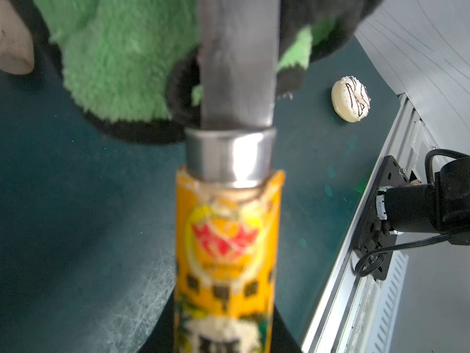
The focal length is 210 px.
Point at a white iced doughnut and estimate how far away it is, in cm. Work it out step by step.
Pixel: (350, 99)
Endpoints: (333, 106), (367, 92)
Apparent size = √((367 - 333)² + (106 - 92)²) = 37 px
True size ≈ 6.1 cm
Depth = focal length × true size / apparent size = 210 × 6.1 / 37 = 34.6 cm
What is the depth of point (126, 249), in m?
0.17
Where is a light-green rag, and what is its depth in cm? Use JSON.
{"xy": [117, 59], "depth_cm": 5.8}
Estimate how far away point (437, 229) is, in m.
0.27
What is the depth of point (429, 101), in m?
0.46
